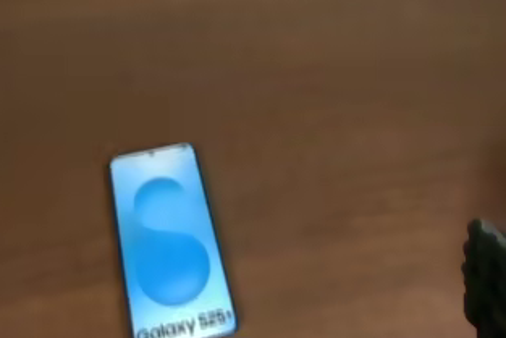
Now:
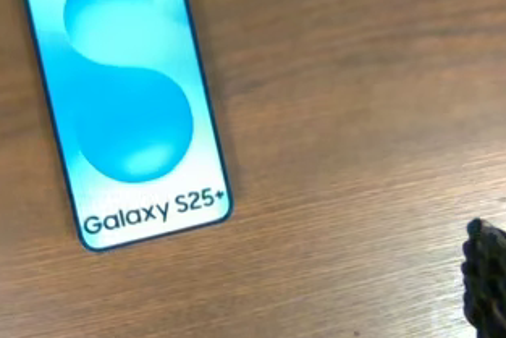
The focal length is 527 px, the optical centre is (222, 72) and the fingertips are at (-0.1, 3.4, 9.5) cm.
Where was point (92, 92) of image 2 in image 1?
[148, 247]
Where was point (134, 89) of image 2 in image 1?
[174, 245]
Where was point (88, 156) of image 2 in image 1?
[142, 287]
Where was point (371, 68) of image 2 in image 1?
[324, 236]
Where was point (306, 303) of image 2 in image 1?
out of view
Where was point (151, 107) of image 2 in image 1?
[184, 256]
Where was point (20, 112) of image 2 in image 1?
[101, 265]
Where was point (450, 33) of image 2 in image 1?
[373, 214]
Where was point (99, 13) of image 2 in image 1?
[154, 201]
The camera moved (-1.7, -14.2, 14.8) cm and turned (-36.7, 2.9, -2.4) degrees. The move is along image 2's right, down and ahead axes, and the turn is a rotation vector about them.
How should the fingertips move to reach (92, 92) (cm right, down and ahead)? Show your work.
In image 1: (148, 247)
Lens distortion: small
Without the rotation = (148, 247) rotated by (36.7, -2.9, 2.4) degrees = (120, -107)
Shift in y = -107 - 92 = -199 px
Pixels from centre = -107 - 72 = -179 px
Depth = (focal length × move down - pixels from centre × move ahead) / shift = (527 × (-14.2) - (-179) × 14.8) / (-199) = (-7483.4 - (-2649.2)) / (-199) = -4834.2 / (-199) = 24.3 cm
Right of the camera = (x - centre x) × depth / focal length = (92 - 222) × 24.3 / 527 = -6.0 cm
Down from the camera = (y - centre y) × depth / focal length = (92 - 72) × 24.3 / 527 = 0.9 cm
From the fingertips = (right, down, depth) - fingertips = (-6.0, 0.9, 24.3) - (-0.1, 3.4, 9.5) = (-5.9, -2.5, 14.8) cm
Would closing now pinch that exact spot? no
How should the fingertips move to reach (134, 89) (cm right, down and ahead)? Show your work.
In image 1: (174, 245)
Lens distortion: small
Without the rotation = (174, 245) rotated by (36.7, -2.9, 2.4) degrees = (146, -107)
Shift in y = -107 - 89 = -196 px
Pixels from centre = -107 - 72 = -179 px
Depth = (focal length × move down - pixels from centre × move ahead) / shift = (527 × (-14.2) - (-179) × 14.8) / (-196) = (-7483.4 - (-2649.2)) / (-196) = -4834.2 / (-196) = 24.7 cm
Right of the camera = (x - centre x) × depth / focal length = (134 - 222) × 24.7 / 527 = -4.1 cm
Down from the camera = (y - centre y) × depth / focal length = (89 - 72) × 24.7 / 527 = 0.8 cm
From the fingertips = (right, down, depth) - fingertips = (-4.1, 0.8, 24.7) - (-0.1, 3.4, 9.5) = (-4.0, -2.6, 15.2) cm
Would closing now pinch that exact spot? no
